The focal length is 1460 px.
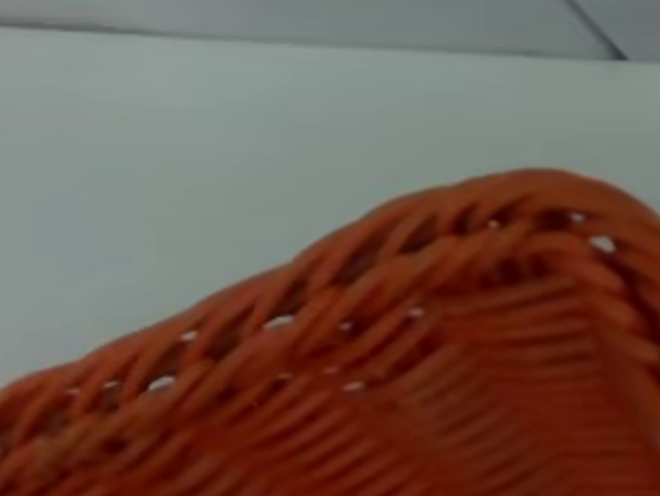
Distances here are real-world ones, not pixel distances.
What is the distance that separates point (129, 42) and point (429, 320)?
9.86 inches

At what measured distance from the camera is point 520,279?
9.09 inches

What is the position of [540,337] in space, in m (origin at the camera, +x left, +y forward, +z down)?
(-0.034, 0.238, 0.015)

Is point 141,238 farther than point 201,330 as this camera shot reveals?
Yes

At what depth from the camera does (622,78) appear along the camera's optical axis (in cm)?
34.7

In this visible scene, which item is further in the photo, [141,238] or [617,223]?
[141,238]

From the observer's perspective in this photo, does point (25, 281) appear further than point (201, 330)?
Yes

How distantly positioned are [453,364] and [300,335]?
0.089 feet

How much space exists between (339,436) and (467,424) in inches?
0.94

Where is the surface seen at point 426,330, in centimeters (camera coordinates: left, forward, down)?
(-1.6, 24.3, 1.4)

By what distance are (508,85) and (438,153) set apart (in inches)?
0.99

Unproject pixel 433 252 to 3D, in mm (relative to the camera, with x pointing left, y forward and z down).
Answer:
(-16, 227, 1)

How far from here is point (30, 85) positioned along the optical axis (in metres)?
0.490

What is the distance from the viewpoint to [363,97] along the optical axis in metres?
0.396

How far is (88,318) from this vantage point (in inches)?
16.77

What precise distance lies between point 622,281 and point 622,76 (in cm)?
14.7

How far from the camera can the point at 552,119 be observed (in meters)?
0.354

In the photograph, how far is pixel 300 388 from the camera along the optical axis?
0.258m

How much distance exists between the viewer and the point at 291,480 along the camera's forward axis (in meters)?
0.279

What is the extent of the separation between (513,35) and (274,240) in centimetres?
8.8

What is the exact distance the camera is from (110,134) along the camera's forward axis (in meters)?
0.455
